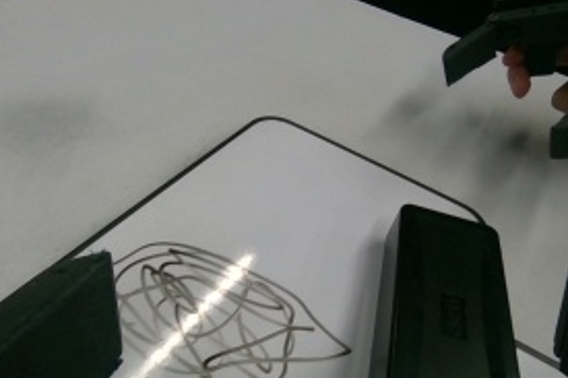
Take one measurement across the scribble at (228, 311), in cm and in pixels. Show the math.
Real size ≈ 5.8 cm
Edge pixels: (168, 371), (262, 278)
Size in pixels = √((262 − 168)² + (371 − 278)²) = 132 px
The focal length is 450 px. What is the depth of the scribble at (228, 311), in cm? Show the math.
Distance = focal length × real size / size in pixels = 450 × 5.8 / 132 = 19.8 cm
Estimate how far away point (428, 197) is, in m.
0.272
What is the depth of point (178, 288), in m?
0.193
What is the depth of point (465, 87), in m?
0.398
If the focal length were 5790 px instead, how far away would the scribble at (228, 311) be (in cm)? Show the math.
Distance = focal length × real size / size in pixels = 5790 × 5.8 / 132 = 254.4 cm
